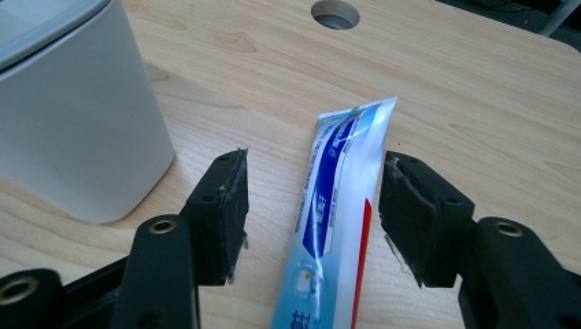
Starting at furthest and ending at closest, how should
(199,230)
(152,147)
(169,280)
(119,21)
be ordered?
1. (152,147)
2. (119,21)
3. (199,230)
4. (169,280)

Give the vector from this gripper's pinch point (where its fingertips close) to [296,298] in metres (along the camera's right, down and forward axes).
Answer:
(-0.006, 0.050, 0.018)

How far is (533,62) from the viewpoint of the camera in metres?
0.29

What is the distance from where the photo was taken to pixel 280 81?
24.2cm

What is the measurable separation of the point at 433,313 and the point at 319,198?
0.307ft

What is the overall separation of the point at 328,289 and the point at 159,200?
0.374ft

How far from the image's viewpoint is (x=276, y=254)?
0.568 ft

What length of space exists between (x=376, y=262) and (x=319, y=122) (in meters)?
0.10

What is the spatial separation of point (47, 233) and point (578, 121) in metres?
0.40

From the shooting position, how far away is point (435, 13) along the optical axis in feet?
1.04

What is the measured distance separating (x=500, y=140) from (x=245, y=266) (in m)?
0.22

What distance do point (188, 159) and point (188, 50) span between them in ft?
0.35

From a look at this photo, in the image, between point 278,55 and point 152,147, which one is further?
point 278,55

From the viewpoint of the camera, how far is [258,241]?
0.18m

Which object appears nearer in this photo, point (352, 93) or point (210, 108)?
point (210, 108)

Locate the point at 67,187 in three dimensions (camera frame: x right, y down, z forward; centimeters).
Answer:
(-9.6, 0.9, 12.7)

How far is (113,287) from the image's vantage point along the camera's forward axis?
0.07 metres

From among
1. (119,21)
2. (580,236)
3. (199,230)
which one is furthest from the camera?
(580,236)

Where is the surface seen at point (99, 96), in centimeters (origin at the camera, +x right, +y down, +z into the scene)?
(-7.3, -2.6, 11.3)

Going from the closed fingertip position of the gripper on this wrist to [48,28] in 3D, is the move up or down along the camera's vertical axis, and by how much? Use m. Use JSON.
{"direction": "up", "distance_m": 0.049}

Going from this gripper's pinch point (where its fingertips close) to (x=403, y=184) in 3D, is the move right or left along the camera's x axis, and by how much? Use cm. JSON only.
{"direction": "right", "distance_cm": 2.5}

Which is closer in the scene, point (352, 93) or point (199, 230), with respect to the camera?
point (199, 230)

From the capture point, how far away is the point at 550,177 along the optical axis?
0.22 meters

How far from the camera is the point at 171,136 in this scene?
20.6 centimetres

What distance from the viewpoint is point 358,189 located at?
0.526 feet

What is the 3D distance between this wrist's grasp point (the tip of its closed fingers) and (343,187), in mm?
50

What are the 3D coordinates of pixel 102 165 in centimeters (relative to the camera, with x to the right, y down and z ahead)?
(-8.4, 0.0, 13.2)
